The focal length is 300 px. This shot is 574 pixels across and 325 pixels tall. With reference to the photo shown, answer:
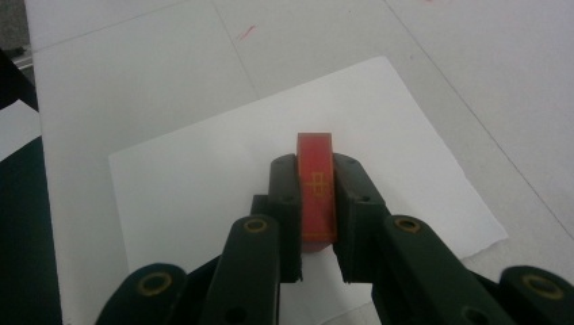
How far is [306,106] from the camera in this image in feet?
0.477

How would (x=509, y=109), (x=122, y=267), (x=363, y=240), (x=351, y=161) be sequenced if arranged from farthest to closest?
1. (x=509, y=109)
2. (x=122, y=267)
3. (x=351, y=161)
4. (x=363, y=240)

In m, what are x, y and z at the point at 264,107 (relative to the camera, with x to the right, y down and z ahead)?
(-0.011, -0.027, 0.146)

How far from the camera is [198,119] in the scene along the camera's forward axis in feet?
0.477

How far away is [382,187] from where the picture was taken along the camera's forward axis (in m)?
0.128

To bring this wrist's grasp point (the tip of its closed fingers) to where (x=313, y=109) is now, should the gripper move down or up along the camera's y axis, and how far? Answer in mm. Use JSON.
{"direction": "up", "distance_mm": 33}

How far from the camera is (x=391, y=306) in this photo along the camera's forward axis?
0.214ft

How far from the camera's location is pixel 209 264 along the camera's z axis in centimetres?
7.0

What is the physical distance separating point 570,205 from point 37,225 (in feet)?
0.781

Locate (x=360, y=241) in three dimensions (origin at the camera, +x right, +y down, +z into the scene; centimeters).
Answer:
(1.9, 2.0, 7.5)

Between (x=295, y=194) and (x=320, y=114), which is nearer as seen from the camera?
(x=295, y=194)

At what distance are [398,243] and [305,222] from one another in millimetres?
29

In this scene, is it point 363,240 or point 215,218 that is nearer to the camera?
point 363,240

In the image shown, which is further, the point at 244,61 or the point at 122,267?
the point at 244,61

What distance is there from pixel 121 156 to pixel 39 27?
0.106 metres

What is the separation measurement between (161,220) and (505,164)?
0.506 ft

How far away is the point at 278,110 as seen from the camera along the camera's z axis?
5.71 inches

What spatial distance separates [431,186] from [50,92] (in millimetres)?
195

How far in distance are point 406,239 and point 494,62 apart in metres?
0.138

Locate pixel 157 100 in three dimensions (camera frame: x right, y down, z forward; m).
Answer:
(-0.066, -0.031, 0.151)

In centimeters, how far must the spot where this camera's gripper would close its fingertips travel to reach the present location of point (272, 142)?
3.4

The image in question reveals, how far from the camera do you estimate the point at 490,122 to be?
0.139 m

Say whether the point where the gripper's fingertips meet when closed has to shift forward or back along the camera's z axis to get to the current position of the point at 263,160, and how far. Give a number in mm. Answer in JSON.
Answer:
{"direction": "forward", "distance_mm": 23}

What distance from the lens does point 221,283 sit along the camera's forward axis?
0.053m

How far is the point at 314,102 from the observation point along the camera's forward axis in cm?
14.6

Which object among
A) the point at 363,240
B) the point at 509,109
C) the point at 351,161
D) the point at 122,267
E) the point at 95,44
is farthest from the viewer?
the point at 95,44

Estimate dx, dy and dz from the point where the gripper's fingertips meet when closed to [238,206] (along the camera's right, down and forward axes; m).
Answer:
(-0.029, 0.013, 0.015)
